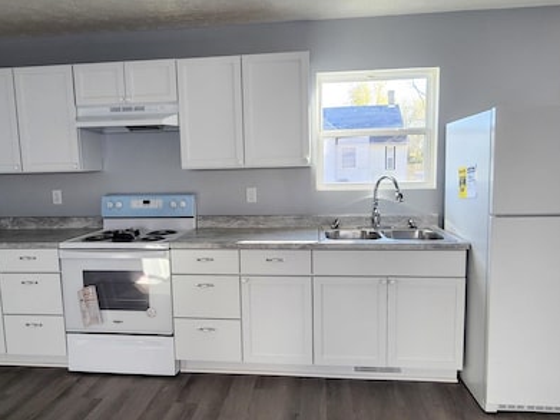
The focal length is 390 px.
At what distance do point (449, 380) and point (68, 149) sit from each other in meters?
3.02

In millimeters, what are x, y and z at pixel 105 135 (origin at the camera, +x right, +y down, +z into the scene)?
(-1394, -593, 3057)

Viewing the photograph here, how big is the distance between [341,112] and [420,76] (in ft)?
2.03

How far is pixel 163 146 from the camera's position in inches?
119

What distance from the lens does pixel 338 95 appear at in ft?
9.67

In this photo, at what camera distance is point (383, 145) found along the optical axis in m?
2.95

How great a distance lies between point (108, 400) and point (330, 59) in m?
2.69

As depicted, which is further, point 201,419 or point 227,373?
point 227,373

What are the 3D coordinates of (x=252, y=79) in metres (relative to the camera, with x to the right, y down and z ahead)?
(-0.19, -0.88, 2.62)

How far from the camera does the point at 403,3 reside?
2.58 m

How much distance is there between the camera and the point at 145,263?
8.10 feet

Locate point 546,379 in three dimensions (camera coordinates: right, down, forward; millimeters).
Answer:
(1407, 895, 2078)

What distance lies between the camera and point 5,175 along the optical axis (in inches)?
124

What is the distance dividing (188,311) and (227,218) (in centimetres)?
82

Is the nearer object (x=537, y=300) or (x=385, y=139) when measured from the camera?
(x=537, y=300)

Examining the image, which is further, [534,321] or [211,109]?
[211,109]

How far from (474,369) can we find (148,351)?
200cm

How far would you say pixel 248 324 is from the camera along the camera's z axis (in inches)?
96.6

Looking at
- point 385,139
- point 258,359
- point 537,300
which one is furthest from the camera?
point 385,139

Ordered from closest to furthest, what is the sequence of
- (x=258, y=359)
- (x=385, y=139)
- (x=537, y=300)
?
1. (x=537, y=300)
2. (x=258, y=359)
3. (x=385, y=139)

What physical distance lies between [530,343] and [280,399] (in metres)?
1.40

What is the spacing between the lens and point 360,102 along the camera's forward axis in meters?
2.94

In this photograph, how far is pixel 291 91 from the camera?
8.55 ft
